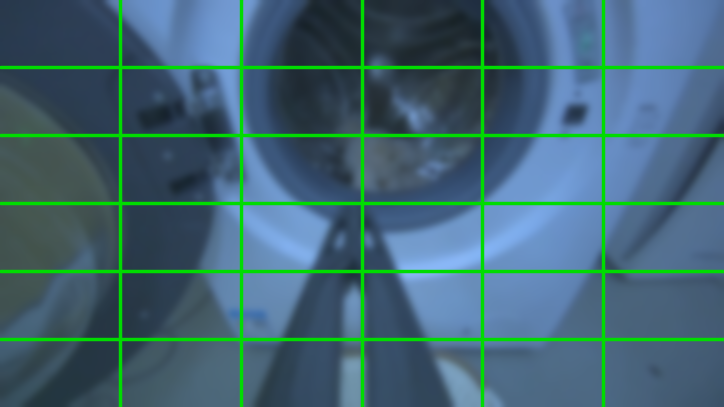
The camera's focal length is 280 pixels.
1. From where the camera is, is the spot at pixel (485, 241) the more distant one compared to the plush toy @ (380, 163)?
No.
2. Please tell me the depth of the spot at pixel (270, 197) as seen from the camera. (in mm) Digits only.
387
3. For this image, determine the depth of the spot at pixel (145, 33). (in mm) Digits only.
262
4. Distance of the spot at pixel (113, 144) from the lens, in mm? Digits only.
244
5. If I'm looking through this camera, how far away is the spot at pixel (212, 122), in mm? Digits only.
323
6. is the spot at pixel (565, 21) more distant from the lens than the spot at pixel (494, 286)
No.
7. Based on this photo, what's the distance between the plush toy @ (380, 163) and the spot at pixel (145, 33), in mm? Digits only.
365
